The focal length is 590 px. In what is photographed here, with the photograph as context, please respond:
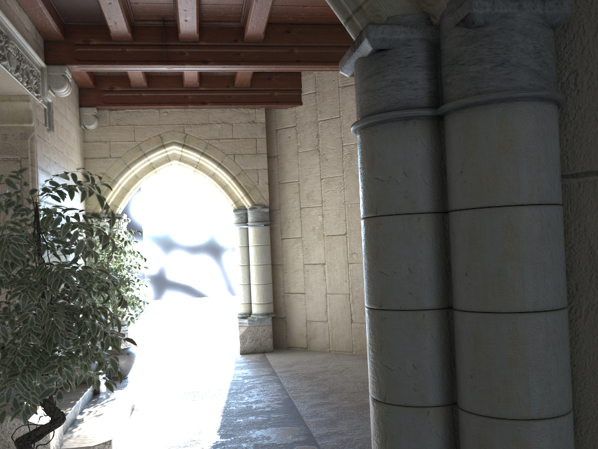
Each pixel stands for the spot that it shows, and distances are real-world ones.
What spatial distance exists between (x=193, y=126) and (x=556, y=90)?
19.6ft

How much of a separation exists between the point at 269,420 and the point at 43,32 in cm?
370

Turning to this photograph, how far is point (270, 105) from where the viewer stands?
6997mm

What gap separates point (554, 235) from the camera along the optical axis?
1.30 m

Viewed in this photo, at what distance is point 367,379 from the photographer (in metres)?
5.33

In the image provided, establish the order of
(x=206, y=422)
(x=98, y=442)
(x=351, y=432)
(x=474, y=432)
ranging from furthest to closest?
(x=206, y=422)
(x=351, y=432)
(x=98, y=442)
(x=474, y=432)

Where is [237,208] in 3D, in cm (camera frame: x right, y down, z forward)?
(-75, -19, 716)

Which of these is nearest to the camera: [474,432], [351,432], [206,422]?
[474,432]

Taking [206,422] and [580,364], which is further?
[206,422]

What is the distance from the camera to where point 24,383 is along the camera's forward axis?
2362mm

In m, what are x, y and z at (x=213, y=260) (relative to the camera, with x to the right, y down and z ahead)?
(-1.29, 0.54, 8.77)

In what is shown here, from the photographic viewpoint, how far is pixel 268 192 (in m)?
7.35

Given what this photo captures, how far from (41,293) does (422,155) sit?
1899mm

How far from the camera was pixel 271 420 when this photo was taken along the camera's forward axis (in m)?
4.16

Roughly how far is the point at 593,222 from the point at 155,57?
4683 millimetres

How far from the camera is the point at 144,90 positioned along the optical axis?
22.2ft

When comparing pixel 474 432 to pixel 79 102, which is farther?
pixel 79 102

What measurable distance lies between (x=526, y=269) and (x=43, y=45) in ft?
16.6

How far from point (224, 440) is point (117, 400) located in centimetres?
116

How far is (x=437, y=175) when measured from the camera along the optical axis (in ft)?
4.67

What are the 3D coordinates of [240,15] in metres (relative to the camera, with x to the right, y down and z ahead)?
(-0.52, -1.87, 5.31)

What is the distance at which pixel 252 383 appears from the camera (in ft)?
17.5

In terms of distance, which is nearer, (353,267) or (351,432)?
(351,432)
